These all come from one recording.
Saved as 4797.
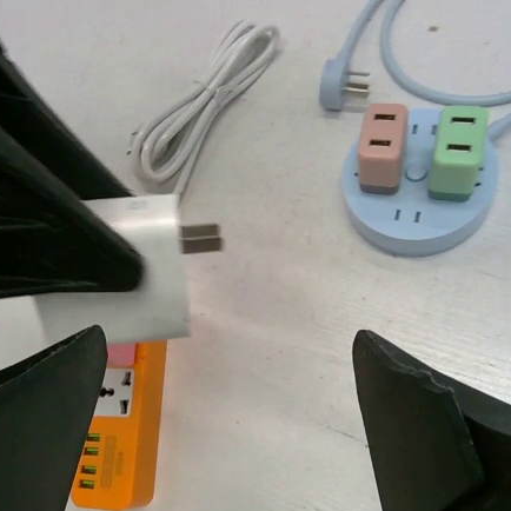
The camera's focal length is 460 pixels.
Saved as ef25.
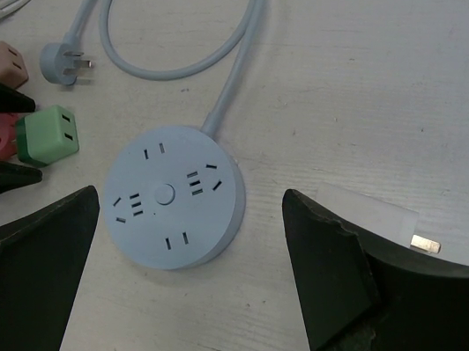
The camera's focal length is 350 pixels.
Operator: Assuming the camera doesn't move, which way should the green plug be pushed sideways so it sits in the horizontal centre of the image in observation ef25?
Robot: right
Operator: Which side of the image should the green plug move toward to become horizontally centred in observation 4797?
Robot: left
